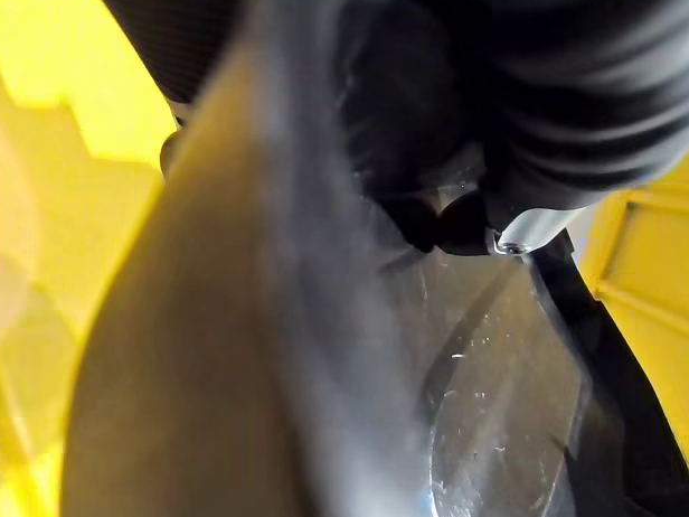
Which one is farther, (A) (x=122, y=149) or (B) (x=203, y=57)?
(A) (x=122, y=149)

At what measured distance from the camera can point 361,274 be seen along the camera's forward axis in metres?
0.10

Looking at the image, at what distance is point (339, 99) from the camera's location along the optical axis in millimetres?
87

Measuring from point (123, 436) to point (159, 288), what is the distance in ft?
0.13

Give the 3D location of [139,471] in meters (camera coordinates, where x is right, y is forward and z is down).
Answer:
(-0.049, 0.082, 0.051)

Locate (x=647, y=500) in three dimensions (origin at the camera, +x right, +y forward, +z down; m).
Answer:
(0.066, 0.069, 0.053)

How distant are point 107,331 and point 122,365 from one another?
0.037 feet

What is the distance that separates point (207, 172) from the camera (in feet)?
0.30

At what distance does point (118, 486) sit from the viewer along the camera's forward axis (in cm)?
8.1

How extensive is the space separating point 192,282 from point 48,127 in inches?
4.38

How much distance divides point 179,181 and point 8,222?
8.4 cm

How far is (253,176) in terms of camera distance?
0.300ft

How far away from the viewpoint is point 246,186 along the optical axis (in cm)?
9.2

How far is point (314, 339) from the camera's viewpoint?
8.8 centimetres

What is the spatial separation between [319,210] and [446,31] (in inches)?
2.03

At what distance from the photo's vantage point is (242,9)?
7.0 cm

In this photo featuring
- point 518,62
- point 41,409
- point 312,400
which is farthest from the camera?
point 41,409

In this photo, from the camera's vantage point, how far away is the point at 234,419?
0.263 ft

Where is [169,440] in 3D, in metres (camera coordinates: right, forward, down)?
(-0.042, 0.083, 0.044)

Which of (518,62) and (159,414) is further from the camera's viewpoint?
(159,414)

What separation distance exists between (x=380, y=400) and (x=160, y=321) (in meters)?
0.06

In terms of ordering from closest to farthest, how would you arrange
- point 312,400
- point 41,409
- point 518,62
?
point 518,62, point 312,400, point 41,409
